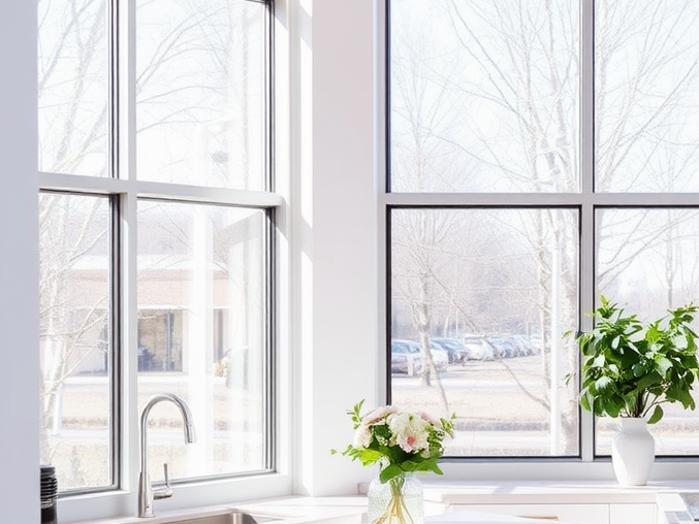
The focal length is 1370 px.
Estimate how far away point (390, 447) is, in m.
3.34
